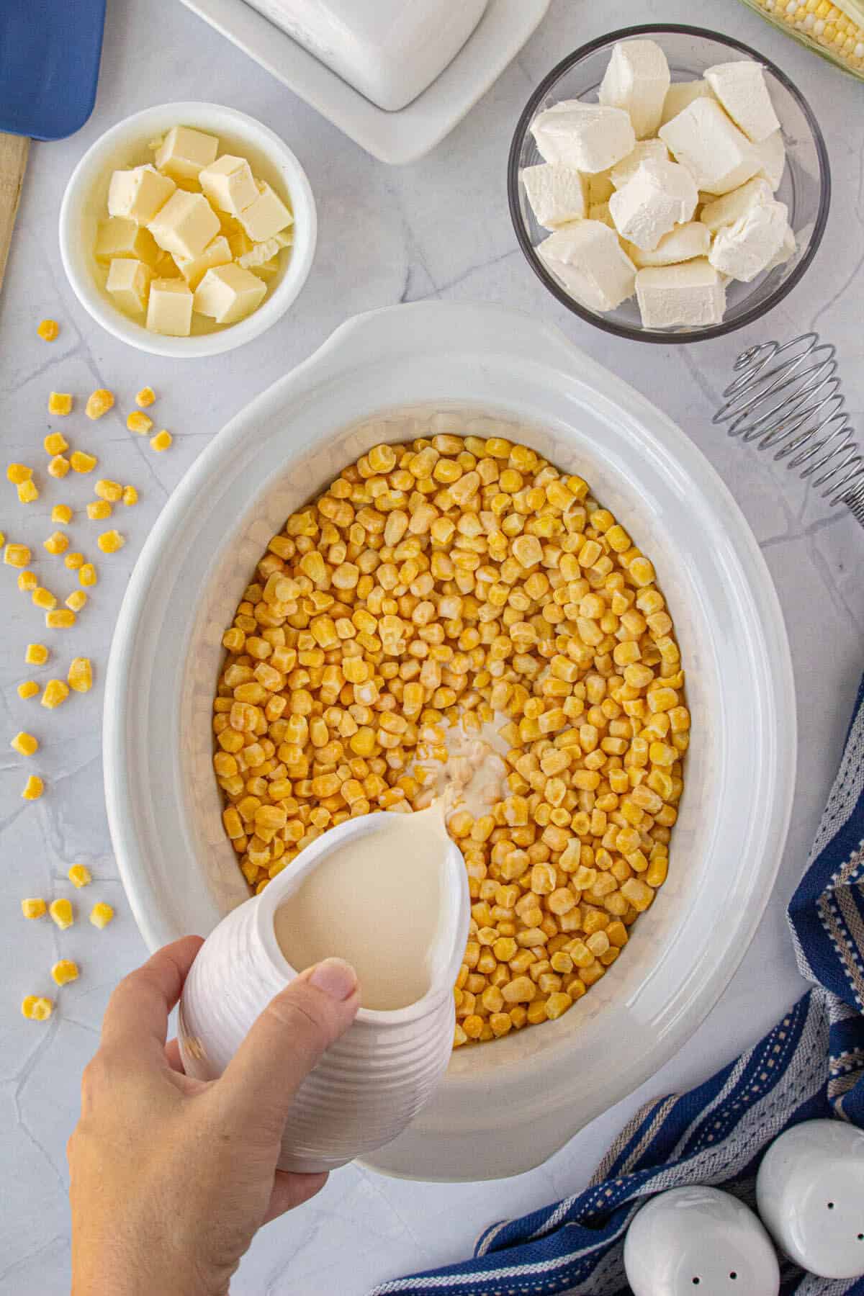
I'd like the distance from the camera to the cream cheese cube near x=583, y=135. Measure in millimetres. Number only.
637

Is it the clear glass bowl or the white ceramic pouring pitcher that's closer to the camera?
white ceramic pouring pitcher

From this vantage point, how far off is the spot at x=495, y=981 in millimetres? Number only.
691

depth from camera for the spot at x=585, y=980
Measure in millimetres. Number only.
693

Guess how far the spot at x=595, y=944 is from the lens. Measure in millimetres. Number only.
684

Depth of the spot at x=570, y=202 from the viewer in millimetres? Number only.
656

